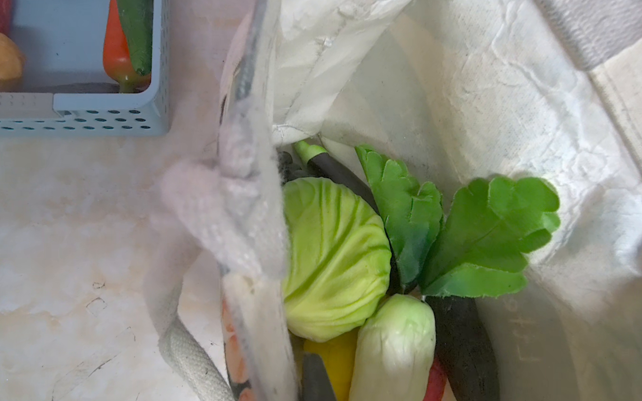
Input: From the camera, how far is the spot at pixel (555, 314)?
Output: Around 20.2 cm
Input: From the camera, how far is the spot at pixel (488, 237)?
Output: Around 18.7 cm
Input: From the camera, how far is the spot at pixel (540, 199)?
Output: Around 17.1 cm
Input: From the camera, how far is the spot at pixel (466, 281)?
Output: Around 19.1 cm
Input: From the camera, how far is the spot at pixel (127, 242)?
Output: Around 25.9 cm
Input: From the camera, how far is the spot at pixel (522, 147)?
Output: Around 16.7 cm
